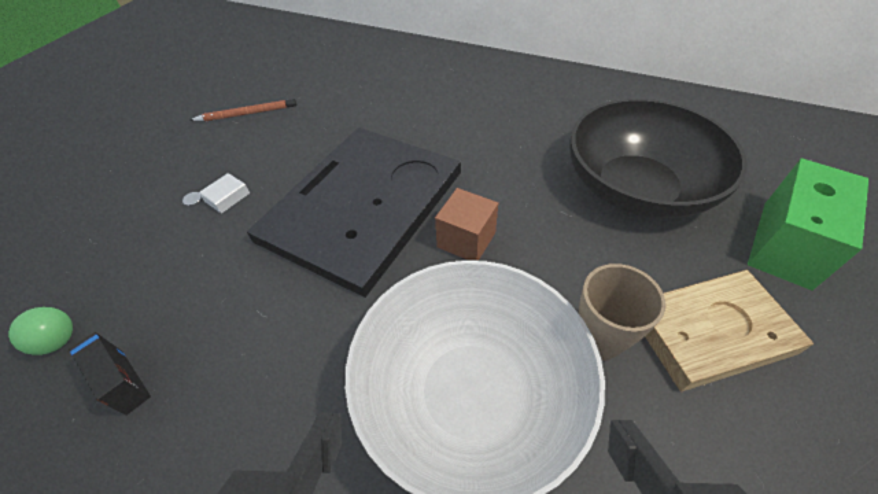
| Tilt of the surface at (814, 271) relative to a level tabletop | 90 deg |
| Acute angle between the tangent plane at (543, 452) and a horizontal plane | 51 deg |
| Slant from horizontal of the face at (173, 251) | 0 deg |
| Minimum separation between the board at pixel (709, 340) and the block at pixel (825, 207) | 3 cm |
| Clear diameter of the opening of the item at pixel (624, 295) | 5 cm |
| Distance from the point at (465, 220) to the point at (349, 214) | 13 cm |
